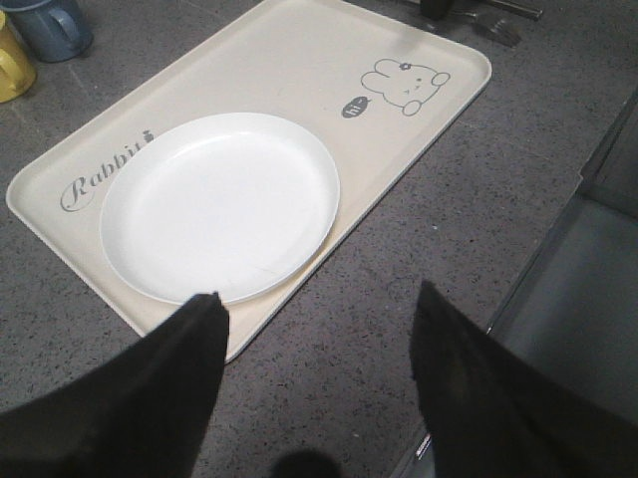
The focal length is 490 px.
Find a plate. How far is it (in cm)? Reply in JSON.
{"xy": [224, 204], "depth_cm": 39.1}
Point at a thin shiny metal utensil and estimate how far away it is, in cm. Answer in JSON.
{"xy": [488, 24], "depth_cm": 50.0}
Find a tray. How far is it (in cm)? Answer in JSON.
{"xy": [375, 85], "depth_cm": 46.2}
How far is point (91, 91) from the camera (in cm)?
50.2
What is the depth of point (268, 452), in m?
0.286
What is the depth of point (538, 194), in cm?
37.2
